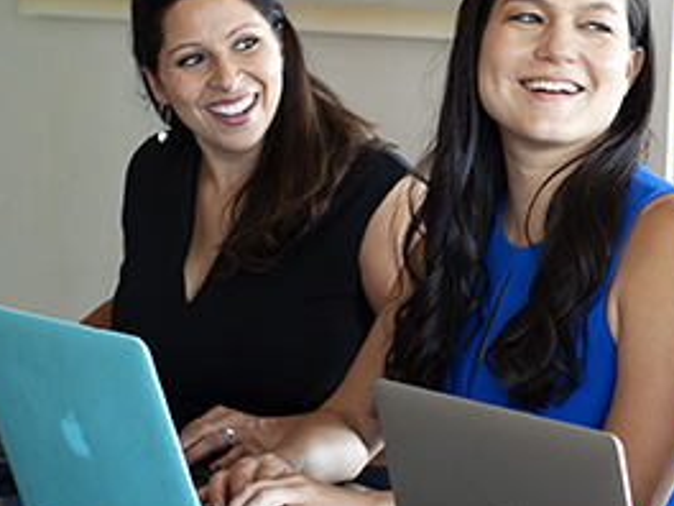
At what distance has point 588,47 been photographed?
6.90ft

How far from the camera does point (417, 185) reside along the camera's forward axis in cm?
258

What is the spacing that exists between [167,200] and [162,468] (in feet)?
2.83

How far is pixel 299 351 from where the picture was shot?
2525mm

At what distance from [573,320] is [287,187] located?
0.64 meters

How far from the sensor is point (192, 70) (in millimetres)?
2646

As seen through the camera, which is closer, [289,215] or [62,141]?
[289,215]

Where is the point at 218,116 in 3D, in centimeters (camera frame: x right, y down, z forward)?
(-15, -18, 263)

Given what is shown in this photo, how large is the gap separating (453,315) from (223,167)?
597mm

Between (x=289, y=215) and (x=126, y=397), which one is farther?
(x=289, y=215)

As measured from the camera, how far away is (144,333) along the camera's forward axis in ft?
8.70

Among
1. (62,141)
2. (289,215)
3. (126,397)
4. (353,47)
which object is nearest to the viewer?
(126,397)

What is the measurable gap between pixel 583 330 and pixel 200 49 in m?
0.80

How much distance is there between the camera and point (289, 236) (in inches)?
101

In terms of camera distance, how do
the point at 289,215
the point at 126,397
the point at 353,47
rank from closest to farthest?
the point at 126,397 < the point at 289,215 < the point at 353,47

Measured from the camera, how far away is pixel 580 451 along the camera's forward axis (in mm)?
1468

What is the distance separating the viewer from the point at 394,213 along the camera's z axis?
8.33 ft

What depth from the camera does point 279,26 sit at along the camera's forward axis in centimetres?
270

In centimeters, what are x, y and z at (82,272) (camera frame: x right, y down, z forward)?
(-60, 4, 494)

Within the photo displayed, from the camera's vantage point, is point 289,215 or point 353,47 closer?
point 289,215

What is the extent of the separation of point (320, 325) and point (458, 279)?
0.37m

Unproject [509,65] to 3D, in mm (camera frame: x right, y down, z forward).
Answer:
(179, -196, 2116)

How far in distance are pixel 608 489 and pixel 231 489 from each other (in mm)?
687
